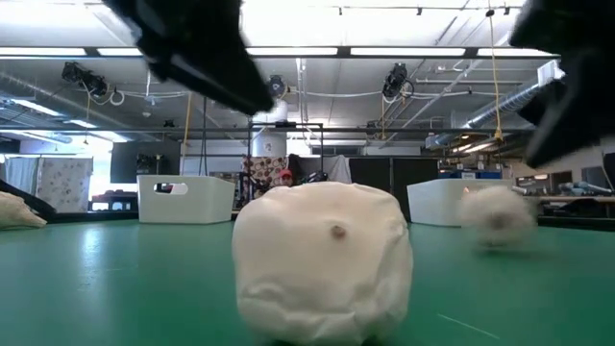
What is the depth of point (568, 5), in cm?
22.3
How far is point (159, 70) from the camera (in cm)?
27.6
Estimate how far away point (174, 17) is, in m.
0.15
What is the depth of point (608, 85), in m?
0.21
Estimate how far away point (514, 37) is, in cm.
26.2
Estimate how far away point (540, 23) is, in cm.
24.1
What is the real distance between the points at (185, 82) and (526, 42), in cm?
28.8
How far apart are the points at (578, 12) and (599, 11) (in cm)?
1.2
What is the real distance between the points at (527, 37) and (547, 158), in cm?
10.9
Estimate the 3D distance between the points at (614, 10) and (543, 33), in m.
0.04
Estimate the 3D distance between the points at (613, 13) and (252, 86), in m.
0.25
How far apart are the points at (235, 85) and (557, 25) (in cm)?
24.5
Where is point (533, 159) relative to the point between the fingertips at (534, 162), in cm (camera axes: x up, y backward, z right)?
0.3, 0.5, -0.4
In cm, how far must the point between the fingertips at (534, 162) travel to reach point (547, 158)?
0.9
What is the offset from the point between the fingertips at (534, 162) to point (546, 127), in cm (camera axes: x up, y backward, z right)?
2.7, -0.7, 1.4
